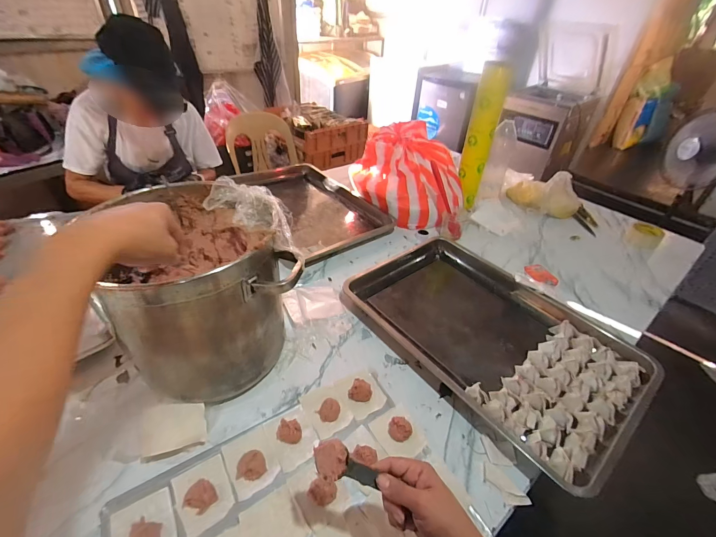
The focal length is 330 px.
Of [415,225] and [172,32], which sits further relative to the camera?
[172,32]

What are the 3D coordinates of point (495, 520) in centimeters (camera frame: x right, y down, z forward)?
(19.9, 36.5, 47.5)

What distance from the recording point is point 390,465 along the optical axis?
0.387 meters

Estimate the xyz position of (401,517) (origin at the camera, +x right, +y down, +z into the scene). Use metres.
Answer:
(0.047, 0.271, 0.357)

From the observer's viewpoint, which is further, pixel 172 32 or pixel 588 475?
pixel 172 32

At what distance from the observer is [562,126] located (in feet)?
6.953

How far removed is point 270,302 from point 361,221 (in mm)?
631

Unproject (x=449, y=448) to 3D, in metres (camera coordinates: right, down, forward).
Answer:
(0.153, 0.300, 0.548)

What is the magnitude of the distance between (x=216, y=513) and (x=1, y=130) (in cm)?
208.7

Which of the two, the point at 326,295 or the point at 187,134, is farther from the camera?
the point at 187,134

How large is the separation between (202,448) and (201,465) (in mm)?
28

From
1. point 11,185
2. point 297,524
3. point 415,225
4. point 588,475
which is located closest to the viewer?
point 297,524

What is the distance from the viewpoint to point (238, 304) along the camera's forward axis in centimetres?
49.4

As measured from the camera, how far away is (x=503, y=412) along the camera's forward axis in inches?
22.73

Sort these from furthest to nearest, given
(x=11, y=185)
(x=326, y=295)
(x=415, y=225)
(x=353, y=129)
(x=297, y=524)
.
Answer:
1. (x=353, y=129)
2. (x=11, y=185)
3. (x=415, y=225)
4. (x=326, y=295)
5. (x=297, y=524)

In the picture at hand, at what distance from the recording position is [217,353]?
542 millimetres

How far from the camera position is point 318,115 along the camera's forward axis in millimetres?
2127

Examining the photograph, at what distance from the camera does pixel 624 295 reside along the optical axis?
87.0 centimetres

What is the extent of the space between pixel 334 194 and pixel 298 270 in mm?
793

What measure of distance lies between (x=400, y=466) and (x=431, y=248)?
684mm

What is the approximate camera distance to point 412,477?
372 mm

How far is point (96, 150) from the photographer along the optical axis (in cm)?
101.7

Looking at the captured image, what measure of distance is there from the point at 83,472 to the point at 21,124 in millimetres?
1891
